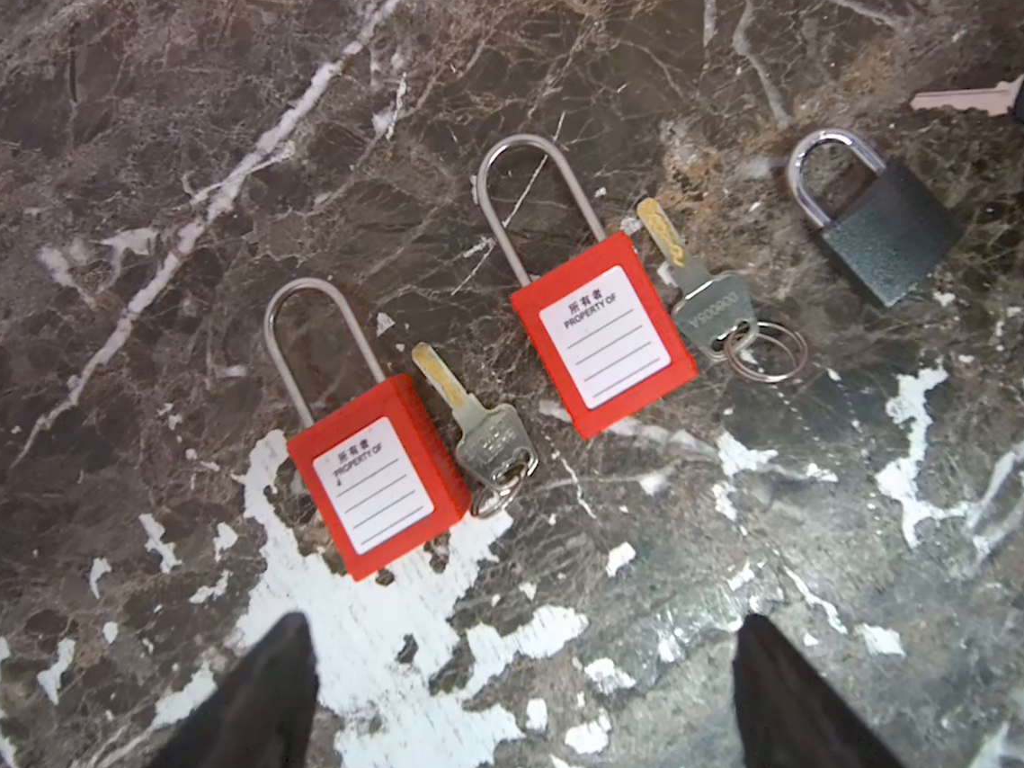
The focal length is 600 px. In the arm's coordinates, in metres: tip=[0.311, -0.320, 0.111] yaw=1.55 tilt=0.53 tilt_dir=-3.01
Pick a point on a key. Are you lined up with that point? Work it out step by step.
Key: at (496, 451)
Going straight down, the gripper lands at: (540, 491)
Offset right in the image ≈ -0.014 m
Offset up in the image ≈ 0.012 m
Image right, in the arm's axes = (cos(yaw), sin(yaw)) = (cos(1.55), sin(1.55)) = (0.021, 1.000)
Image up, in the arm's axes = (-sin(yaw), cos(yaw)) = (-1.000, 0.021)
Move = offset right × image right + offset up × image up = -0.014 × (0.021, 1.000) + 0.012 × (-1.000, 0.021) = (-0.012, -0.014) m
Goal = tip + move = (0.311, -0.320) + (-0.012, -0.014) = (0.299, -0.334) m
Length of the move = √((-0.012)² + (-0.014)²) = 0.018 m
Lined up (within 0.02 m)? 0.018 < 0.02, so yes
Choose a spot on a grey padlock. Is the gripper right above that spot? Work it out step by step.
Grey padlock: at (892, 234)
Going straight down, the gripper lands at: (540, 491)
Offset right in the image ≈ 0.104 m
Offset up in the image ≈ 0.073 m
Image right, in the arm's axes = (cos(yaw), sin(yaw)) = (cos(1.55), sin(1.55)) = (0.021, 1.000)
Image up, in the arm's axes = (-sin(yaw), cos(yaw)) = (-1.000, 0.021)
Move = offset right × image right + offset up × image up = 0.104 × (0.021, 1.000) + 0.073 × (-1.000, 0.021) = (-0.071, 0.106) m
Goal = tip + move = (0.311, -0.320) + (-0.071, 0.106) = (0.240, -0.214) m
Length of the move = √((-0.071)² + 0.106²) = 0.128 m
Lined up (within 0.02 m)? 0.128 ≥ 0.02, so no
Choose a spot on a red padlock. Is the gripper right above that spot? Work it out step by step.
Red padlock: at (592, 309)
Going straight down, the gripper lands at: (540, 491)
Offset right in the image ≈ 0.016 m
Offset up in the image ≈ 0.053 m
Image right, in the arm's axes = (cos(yaw), sin(yaw)) = (cos(1.55), sin(1.55)) = (0.021, 1.000)
Image up, in the arm's axes = (-sin(yaw), cos(yaw)) = (-1.000, 0.021)
Move = offset right × image right + offset up × image up = 0.016 × (0.021, 1.000) + 0.053 × (-1.000, 0.021) = (-0.053, 0.017) m
Goal = tip + move = (0.311, -0.320) + (-0.053, 0.017) = (0.258, -0.303) m
Length of the move = √((-0.053)² + 0.017²) = 0.056 m
Lined up (within 0.02 m)? 0.056 ≥ 0.02, so no
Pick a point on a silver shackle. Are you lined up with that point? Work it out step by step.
Silver shackle: at (544, 144)
Going straight down, the gripper lands at: (540, 491)
Offset right in the image ≈ 0.002 m
Offset up in the image ≈ 0.101 m
Image right, in the arm's axes = (cos(yaw), sin(yaw)) = (cos(1.55), sin(1.55)) = (0.021, 1.000)
Image up, in the arm's axes = (-sin(yaw), cos(yaw)) = (-1.000, 0.021)
Move = offset right × image right + offset up × image up = 0.002 × (0.021, 1.000) + 0.101 × (-1.000, 0.021) = (-0.101, 0.004) m
Goal = tip + move = (0.311, -0.320) + (-0.101, 0.004) = (0.210, -0.316) m
Length of the move = √((-0.101)² + 0.004²) = 0.101 m
Lined up (within 0.02 m)? 0.101 ≥ 0.02, so no
